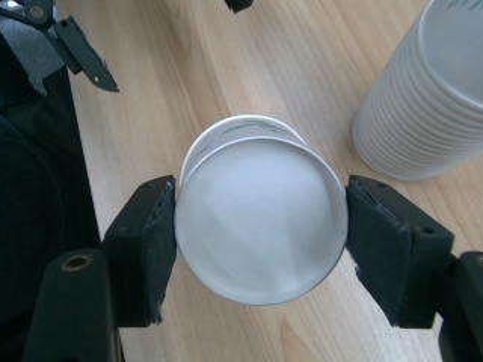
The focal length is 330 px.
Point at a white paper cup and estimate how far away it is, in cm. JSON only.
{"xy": [261, 210], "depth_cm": 9.2}
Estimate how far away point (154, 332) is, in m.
0.206
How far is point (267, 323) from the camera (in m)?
0.204
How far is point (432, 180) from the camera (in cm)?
22.5
